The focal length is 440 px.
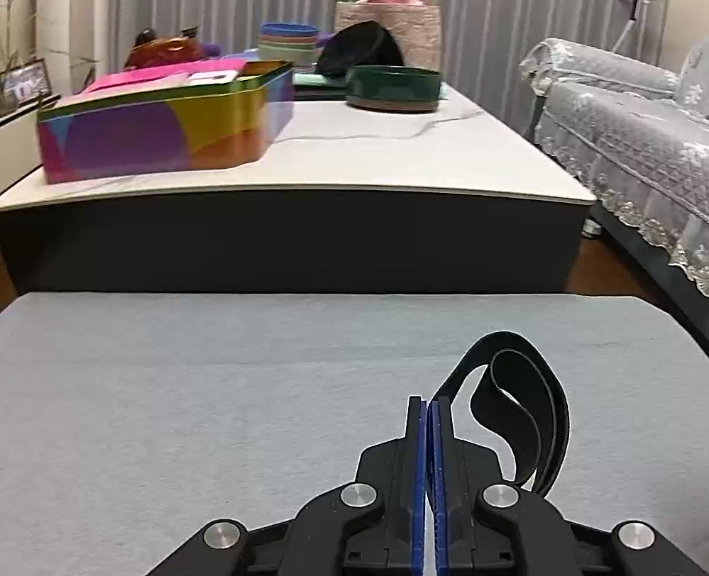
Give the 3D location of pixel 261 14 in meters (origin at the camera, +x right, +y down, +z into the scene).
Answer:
(-0.496, -1.286, 1.759)

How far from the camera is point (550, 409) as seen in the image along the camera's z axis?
0.395ft

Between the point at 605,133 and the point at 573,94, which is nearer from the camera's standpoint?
the point at 605,133

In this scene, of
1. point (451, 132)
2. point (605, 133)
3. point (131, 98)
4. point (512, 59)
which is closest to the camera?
point (131, 98)

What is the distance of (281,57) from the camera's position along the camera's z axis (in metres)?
0.743

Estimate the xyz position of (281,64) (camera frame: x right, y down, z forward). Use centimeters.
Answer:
(-9.8, -27.1, 48.1)

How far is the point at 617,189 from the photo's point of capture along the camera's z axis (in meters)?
1.024

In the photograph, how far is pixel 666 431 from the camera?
0.780ft

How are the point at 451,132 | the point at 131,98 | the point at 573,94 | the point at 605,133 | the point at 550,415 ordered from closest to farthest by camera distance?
the point at 550,415 → the point at 131,98 → the point at 451,132 → the point at 605,133 → the point at 573,94

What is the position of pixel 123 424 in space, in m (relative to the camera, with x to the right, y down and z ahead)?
(-0.158, 0.088, 0.254)

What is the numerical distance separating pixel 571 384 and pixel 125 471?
309 millimetres

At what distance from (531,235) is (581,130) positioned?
1138mm

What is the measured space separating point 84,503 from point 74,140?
1.005 ft

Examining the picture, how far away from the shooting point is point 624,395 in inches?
10.66

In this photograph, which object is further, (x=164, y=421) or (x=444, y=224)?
(x=444, y=224)

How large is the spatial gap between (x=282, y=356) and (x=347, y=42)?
0.594 meters

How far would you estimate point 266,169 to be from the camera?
1.157 feet

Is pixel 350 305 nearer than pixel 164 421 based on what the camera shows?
No

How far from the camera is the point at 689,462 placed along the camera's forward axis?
0.695 feet

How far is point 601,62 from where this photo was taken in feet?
4.546

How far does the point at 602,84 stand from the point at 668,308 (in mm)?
1062

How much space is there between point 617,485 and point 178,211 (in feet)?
1.224

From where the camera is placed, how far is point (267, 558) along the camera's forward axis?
6.9cm
